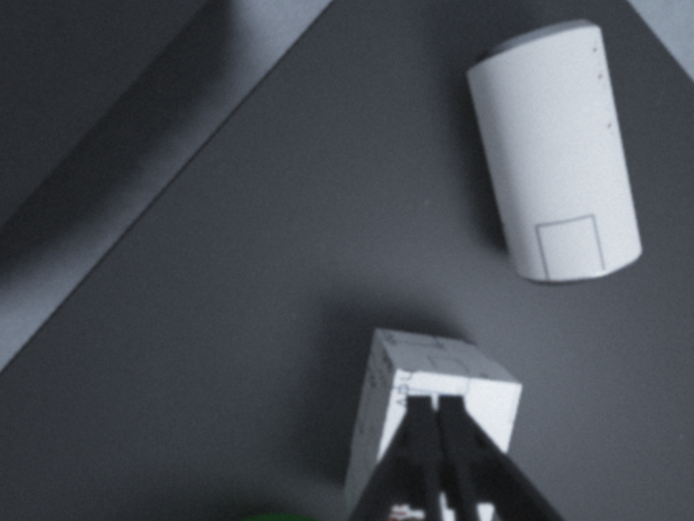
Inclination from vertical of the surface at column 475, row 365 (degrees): 0 degrees
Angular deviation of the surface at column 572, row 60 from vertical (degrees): 90 degrees
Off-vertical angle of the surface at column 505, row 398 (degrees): 90 degrees
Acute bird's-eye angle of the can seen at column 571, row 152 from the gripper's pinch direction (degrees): 75 degrees
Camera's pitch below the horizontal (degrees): 79 degrees
